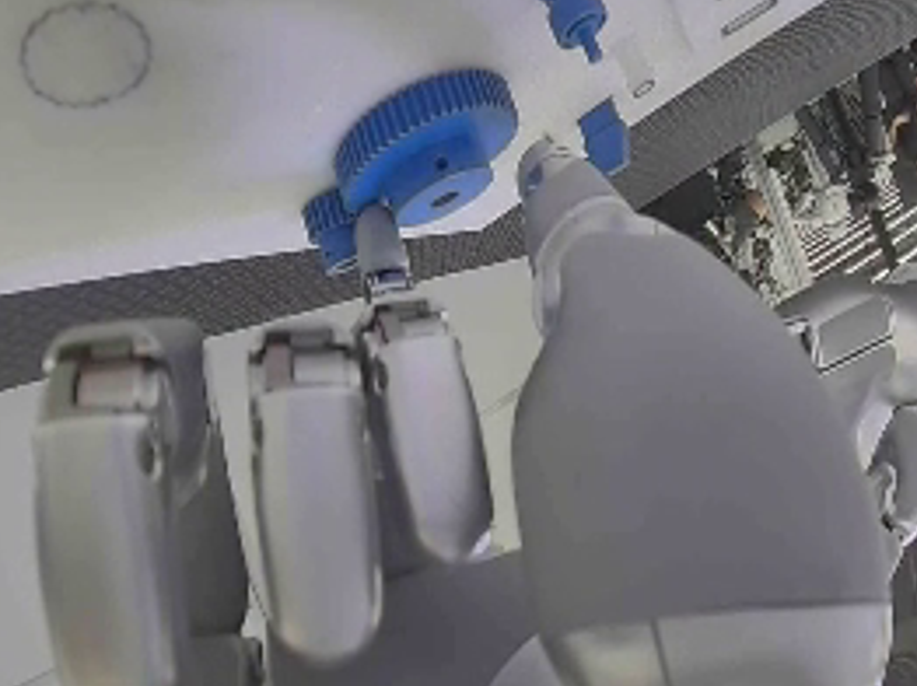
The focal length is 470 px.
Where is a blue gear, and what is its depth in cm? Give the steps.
Location: (428, 148)
Edges: (336, 181), (516, 121)
Size in pixels = sqrt((516 - 336)^2 + (181 - 121)^2) = 190 px
Physical size ≈ 5.9 cm
Distance from the camera = focal length * physical size / size in pixels = 470 * 5.9 / 190 = 14.6 cm
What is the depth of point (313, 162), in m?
0.140
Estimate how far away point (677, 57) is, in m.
0.199
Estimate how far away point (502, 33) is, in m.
0.127
